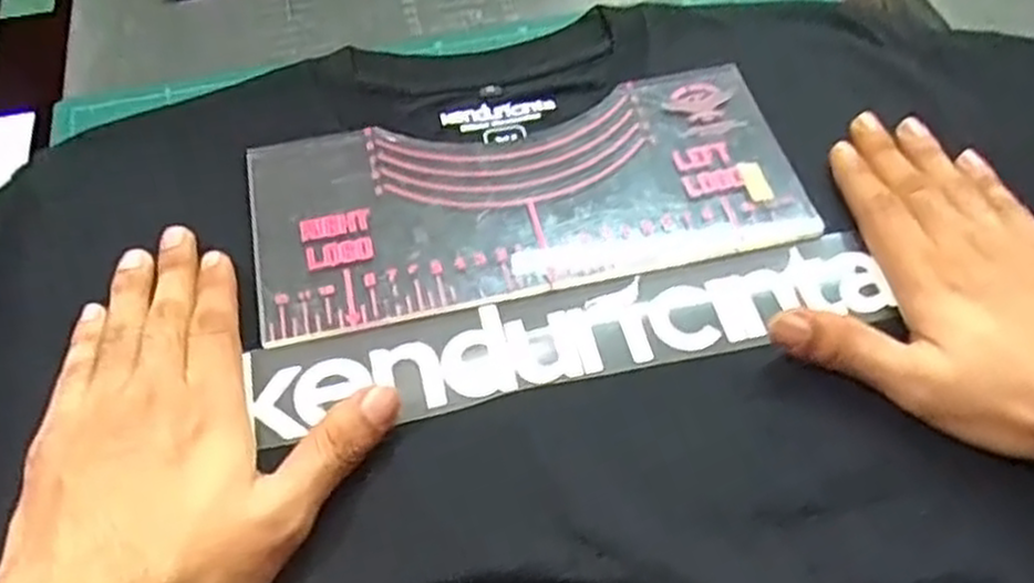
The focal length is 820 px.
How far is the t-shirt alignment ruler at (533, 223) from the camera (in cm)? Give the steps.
Opposite edges: (254, 253), (782, 149)
Physical span ≈ 26.0 cm
Span in pixels = √((782 - 254)² + (253 - 149)²) = 538 px
Distance from the camera = focal length × physical span / span in pixels = 820 × 26.0 / 538 = 39.6 cm
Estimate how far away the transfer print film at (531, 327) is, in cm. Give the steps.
Opposite edges: (250, 402), (883, 273)
Physical span ≈ 27.9 cm
Span in pixels = √((883 - 250)² + (402 - 273)²) = 646 px
Distance from the camera = focal length × physical span / span in pixels = 820 × 27.9 / 646 = 35.4 cm
